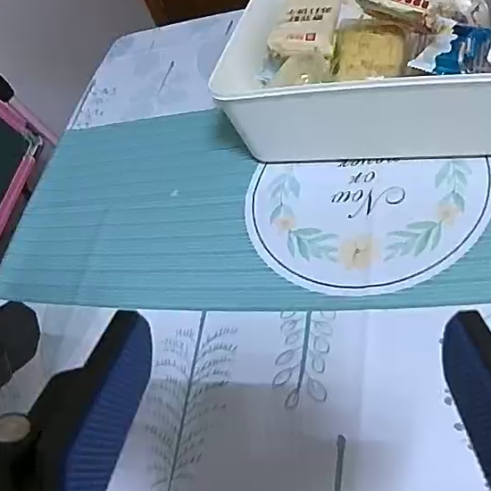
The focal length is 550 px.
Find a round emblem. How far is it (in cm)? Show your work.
Position in the image: (372, 217)
Edge pixels: (247, 232), (488, 224)
Size in the image = √((488 - 247)² + (232 - 224)²) = 241 px
Actual size ≈ 18.6 cm
Distance from the camera = focal length · actual size / size in the image = 550 · 18.6 / 241 = 42.4 cm
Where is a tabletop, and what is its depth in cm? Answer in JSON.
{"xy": [151, 203], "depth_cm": 49.1}
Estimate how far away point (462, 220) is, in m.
0.38
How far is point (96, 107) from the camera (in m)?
0.63
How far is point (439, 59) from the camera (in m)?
0.41
